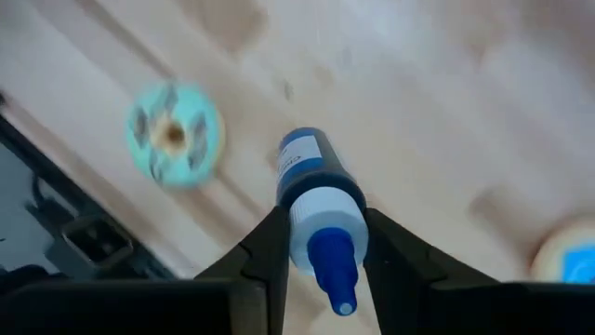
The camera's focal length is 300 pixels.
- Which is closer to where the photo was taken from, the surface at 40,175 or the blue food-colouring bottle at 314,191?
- the blue food-colouring bottle at 314,191
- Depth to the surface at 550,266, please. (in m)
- approx. 0.247 meters
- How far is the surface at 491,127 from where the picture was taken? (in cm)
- approx. 24.4 centimeters
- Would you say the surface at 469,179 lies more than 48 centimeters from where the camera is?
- no
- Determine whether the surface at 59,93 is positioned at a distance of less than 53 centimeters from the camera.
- yes
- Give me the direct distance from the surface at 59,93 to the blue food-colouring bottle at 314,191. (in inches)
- approx. 11.5 inches
